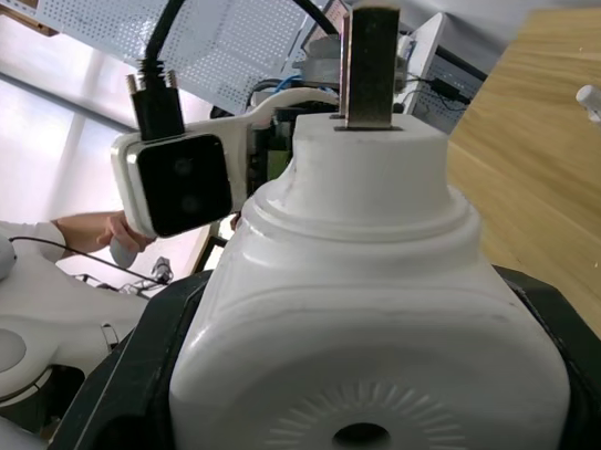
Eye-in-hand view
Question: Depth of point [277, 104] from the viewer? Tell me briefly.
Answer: Point [277, 104] is at a depth of 20.4 centimetres.

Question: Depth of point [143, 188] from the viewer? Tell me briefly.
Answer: Point [143, 188] is at a depth of 17.2 centimetres.

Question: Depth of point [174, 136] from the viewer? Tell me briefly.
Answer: Point [174, 136] is at a depth of 18.2 centimetres.

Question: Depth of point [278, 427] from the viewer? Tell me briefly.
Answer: Point [278, 427] is at a depth of 6.1 centimetres.

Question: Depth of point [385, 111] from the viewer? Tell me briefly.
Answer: Point [385, 111] is at a depth of 6.8 centimetres.

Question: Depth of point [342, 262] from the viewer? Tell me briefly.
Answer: Point [342, 262] is at a depth of 6.0 centimetres.

